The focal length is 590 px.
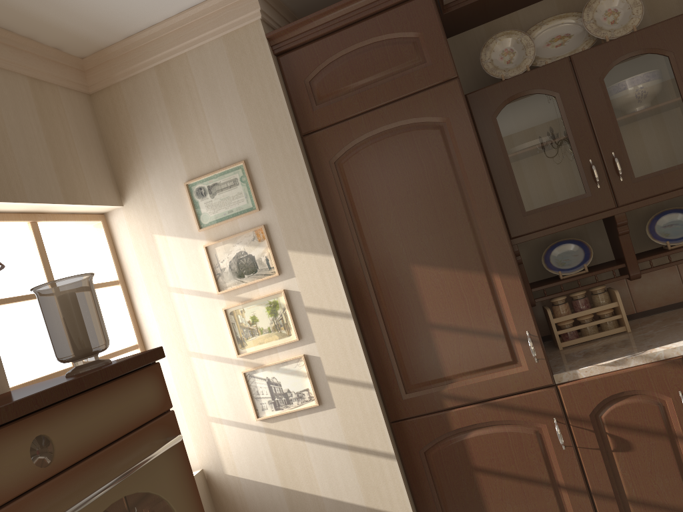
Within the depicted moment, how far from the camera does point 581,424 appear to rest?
6.60 ft

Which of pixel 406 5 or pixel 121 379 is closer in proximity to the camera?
pixel 121 379

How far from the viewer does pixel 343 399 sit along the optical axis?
2.19m

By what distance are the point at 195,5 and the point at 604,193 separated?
1.68 m

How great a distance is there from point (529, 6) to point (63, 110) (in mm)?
1947

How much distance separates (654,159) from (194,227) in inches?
69.0

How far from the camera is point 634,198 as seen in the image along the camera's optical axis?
2.19 metres

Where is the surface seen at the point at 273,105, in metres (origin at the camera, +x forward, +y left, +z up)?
(2.19, 0.25, 0.56)

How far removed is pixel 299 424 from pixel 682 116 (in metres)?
1.81

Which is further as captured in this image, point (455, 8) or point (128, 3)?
point (455, 8)

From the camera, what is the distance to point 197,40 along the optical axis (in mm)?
2248

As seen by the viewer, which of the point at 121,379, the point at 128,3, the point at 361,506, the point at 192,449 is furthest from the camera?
the point at 192,449

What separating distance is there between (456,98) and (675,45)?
0.84 metres

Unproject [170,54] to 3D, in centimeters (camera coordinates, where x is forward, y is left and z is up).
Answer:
(228, 66, 78)

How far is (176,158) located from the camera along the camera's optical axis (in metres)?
2.31

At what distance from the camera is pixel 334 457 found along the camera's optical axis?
7.27 feet

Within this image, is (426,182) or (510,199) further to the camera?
(510,199)

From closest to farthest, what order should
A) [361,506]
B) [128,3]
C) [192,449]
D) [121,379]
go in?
[121,379] < [128,3] < [361,506] < [192,449]

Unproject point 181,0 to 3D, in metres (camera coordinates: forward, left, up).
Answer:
(2.14, 0.58, 0.92)

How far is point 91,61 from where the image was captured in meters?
2.35

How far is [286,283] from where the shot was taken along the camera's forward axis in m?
2.22

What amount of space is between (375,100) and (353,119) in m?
0.10

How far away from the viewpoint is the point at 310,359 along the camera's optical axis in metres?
2.22
